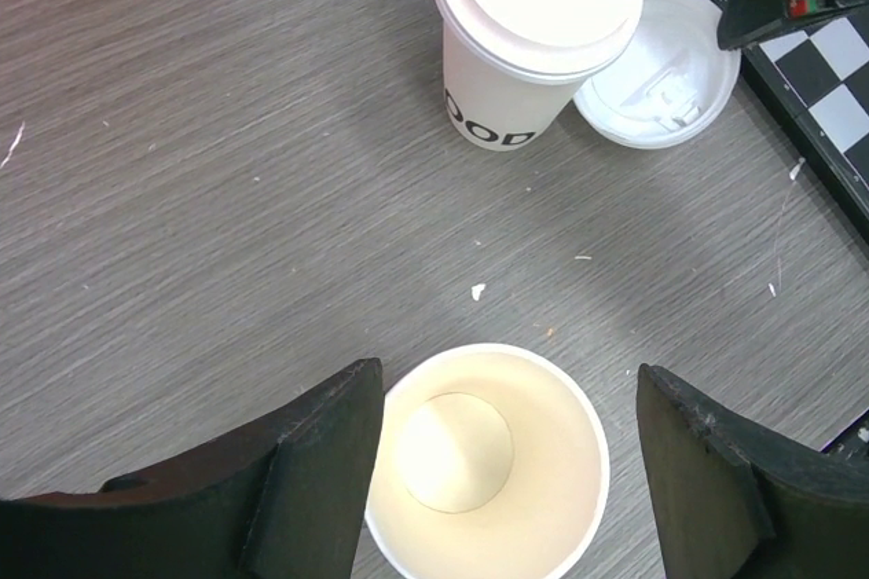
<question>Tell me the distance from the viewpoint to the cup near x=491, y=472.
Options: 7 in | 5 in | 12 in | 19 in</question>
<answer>12 in</answer>
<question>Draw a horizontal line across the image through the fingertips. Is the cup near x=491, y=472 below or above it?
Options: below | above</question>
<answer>below</answer>
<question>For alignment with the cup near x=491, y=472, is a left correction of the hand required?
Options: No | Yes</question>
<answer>Yes</answer>
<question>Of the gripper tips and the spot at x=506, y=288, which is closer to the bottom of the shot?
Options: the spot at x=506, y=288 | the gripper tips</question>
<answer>the gripper tips</answer>
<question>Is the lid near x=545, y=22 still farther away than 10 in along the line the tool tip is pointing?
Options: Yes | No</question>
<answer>No</answer>
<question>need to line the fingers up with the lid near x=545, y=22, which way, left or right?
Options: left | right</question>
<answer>right</answer>
